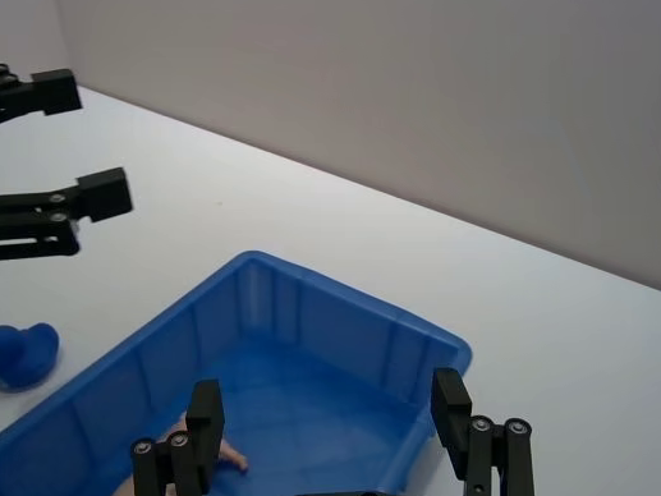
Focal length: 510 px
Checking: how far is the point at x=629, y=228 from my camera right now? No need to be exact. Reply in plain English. Roughly 48 cm.
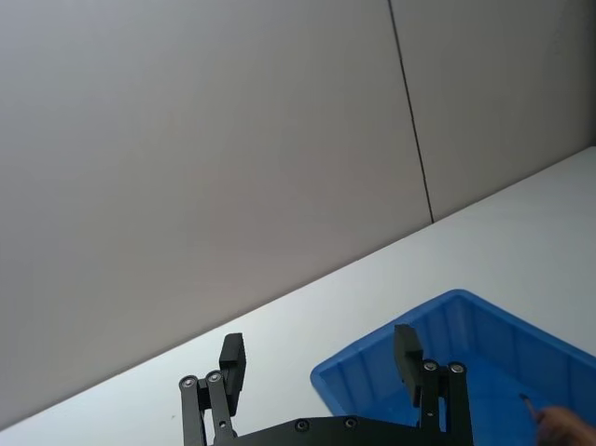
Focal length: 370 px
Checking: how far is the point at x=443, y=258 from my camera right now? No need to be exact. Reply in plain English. Roughly 56 cm.
